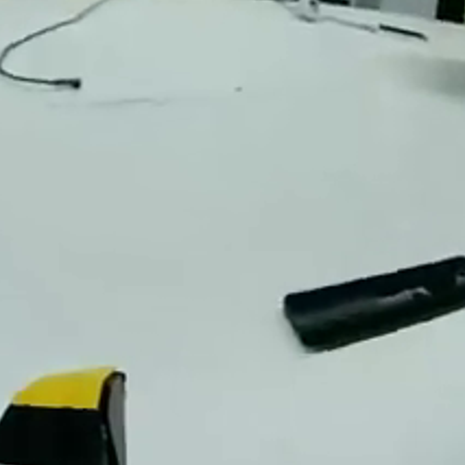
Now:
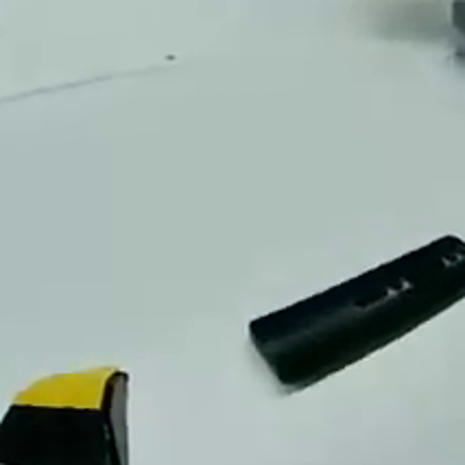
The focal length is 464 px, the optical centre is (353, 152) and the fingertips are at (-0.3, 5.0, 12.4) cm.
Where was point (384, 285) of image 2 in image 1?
[401, 286]
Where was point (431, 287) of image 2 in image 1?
[442, 293]
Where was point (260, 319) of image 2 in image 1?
[293, 295]
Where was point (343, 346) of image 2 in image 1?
[360, 326]
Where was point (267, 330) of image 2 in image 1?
[297, 305]
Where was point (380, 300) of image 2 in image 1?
[398, 296]
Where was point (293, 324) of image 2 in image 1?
[320, 303]
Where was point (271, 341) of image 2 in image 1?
[299, 314]
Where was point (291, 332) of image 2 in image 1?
[317, 310]
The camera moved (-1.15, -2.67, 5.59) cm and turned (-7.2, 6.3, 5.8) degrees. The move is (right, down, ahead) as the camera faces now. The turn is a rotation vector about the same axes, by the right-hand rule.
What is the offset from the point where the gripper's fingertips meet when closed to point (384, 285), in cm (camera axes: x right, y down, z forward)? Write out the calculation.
Match in image 1: (401, 286)
Lens distortion: small
Corrected for the turn = (401, 286) rotated by (7.2, -6.3, -5.8) degrees = (359, 221)
Disparity in y = 221 - 285 = -64 px
Pixels from centre = 221 - 152 = 69 px
Depth = (focal length * move down - pixels from centre * move ahead) / disparity = (464 * (-2.67) - 69 * 5.59) / (-64) = (-1238.88 - 385.71) / (-64) = -1624.59 / (-64) = 25.4 cm
Right of the camera ≈ 1.7 cm
Down from the camera ≈ 7.6 cm
From the fingertips = (right, down, depth) - fingertips = (1.7, 7.6, 25.4) - (-0.3, 5.0, 12.4) = (2.0, 2.6, 13.0) cm
If I closed now, would that point be between the fingertips? no
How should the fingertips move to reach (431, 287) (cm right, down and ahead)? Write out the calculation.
Match in image 1: (442, 293)
Lens distortion: small
Corrected for the turn = (442, 293) rotated by (7.2, -6.3, -5.8) degrees = (399, 223)
Disparity in y = 223 - 287 = -64 px
Pixels from centre = 223 - 152 = 71 px
Depth = (focal length * move down - pixels from centre * move ahead) / disparity = (464 * (-2.67) - 71 * 5.59) / (-64) = (-1238.88 - 396.89) / (-64) = -1635.77 / (-64) = 25.6 cm
Right of the camera ≈ 4.5 cm
Down from the camera ≈ 7.7 cm
From the fingertips = (right, down, depth) - fingertips = (4.5, 7.7, 25.6) - (-0.3, 5.0, 12.4) = (4.8, 2.7, 13.2) cm
If I closed now, would that point be between the fingertips? no
